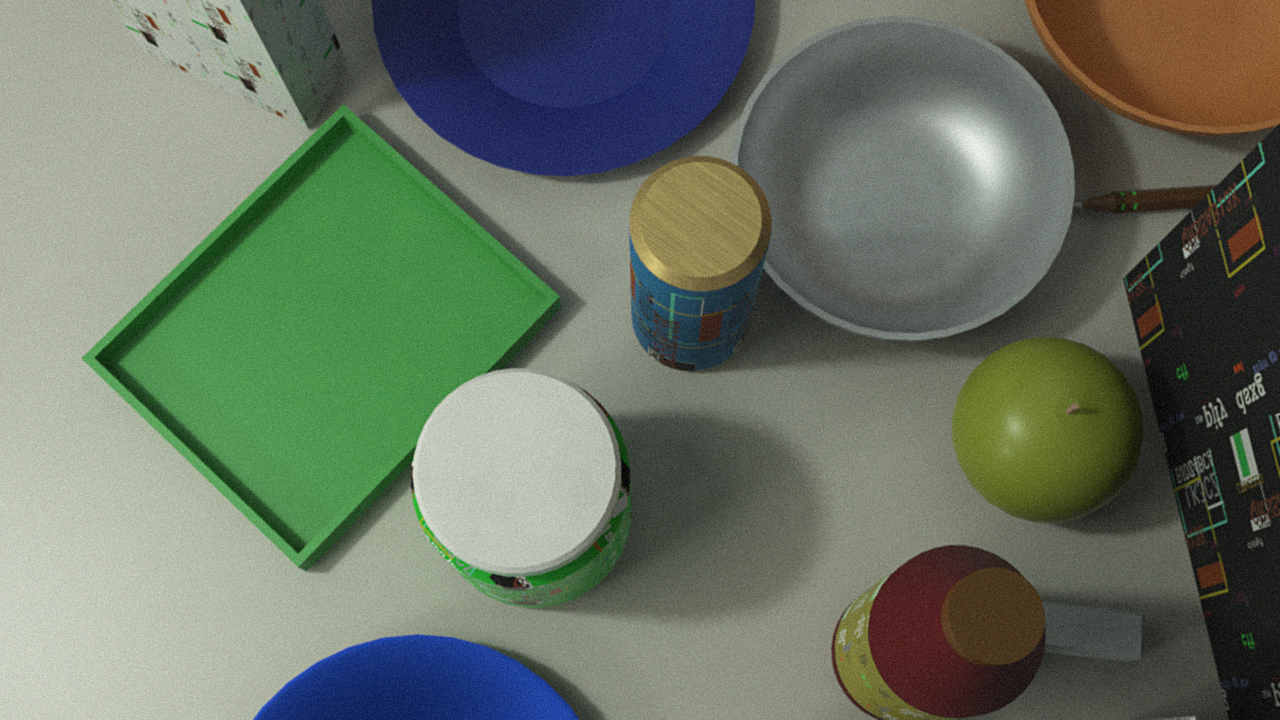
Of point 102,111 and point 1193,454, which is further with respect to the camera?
point 102,111

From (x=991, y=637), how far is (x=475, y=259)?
320mm

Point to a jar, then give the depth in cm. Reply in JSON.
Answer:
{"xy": [524, 487], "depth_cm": 58.1}

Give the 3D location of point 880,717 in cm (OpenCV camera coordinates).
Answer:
(10.0, 14.8, 65.2)

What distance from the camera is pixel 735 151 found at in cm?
68.5

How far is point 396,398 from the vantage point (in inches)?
27.56

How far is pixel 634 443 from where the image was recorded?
27.48 inches

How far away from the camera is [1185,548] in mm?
686

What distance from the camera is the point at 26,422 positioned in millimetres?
701

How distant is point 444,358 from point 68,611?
0.639 feet

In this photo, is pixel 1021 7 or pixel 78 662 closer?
pixel 78 662

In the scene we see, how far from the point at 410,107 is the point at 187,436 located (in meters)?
0.178

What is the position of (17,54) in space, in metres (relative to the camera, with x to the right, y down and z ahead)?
(-0.294, -0.144, 0.744)

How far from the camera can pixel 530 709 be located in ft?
2.152

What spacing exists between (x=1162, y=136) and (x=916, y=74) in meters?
0.120

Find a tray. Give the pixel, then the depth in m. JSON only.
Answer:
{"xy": [321, 334], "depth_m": 0.707}

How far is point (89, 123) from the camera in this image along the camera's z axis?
28.94 inches

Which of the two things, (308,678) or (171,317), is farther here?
(171,317)

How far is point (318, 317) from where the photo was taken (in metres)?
0.709
